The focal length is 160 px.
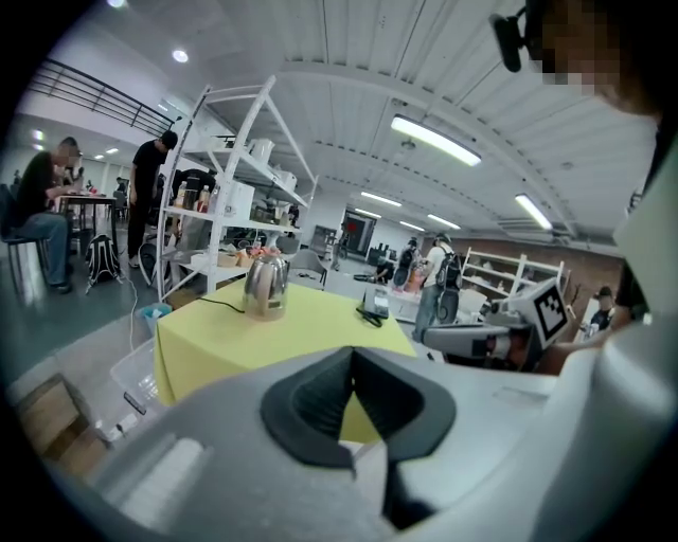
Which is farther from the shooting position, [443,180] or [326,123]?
[443,180]

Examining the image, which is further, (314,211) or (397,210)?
(314,211)

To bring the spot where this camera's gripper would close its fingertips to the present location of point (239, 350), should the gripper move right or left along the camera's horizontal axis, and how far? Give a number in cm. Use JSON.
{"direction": "left", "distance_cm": 27.0}

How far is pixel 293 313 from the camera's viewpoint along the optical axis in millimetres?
582

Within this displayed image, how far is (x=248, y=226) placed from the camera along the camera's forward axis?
3.506 ft

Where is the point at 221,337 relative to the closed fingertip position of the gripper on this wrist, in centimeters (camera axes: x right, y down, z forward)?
(-33.7, 12.7, 23.2)

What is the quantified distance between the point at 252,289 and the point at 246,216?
84.7cm

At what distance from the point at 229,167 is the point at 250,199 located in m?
0.330

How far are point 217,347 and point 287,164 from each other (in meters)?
2.276

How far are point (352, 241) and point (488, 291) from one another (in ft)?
14.947

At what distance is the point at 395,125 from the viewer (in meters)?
1.417

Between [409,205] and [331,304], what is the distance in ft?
16.529

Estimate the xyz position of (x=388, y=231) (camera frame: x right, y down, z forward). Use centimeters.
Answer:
(142.8, -129.0, 528.8)

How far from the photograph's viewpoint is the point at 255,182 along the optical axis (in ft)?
4.892

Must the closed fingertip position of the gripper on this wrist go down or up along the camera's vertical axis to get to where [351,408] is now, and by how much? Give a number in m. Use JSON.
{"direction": "down", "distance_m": 0.278}

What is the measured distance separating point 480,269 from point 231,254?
18.508 ft

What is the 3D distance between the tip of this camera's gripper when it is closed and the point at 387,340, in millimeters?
530

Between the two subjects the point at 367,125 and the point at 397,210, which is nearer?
the point at 367,125

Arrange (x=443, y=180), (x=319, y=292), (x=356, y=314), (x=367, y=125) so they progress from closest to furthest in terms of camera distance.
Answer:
(x=356, y=314) < (x=319, y=292) < (x=367, y=125) < (x=443, y=180)

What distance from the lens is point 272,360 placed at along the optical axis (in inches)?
13.28

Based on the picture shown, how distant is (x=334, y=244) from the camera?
18.524ft

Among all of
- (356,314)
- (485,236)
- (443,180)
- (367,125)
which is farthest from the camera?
(485,236)

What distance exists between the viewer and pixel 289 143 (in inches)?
49.14

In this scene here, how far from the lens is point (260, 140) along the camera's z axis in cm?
99.4

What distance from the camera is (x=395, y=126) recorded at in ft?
4.709

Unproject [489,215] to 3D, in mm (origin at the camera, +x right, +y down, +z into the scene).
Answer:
(3645, -1365, 3144)

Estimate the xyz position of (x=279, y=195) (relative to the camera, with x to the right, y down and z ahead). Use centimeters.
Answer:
(-91.6, -100.8, 197.6)
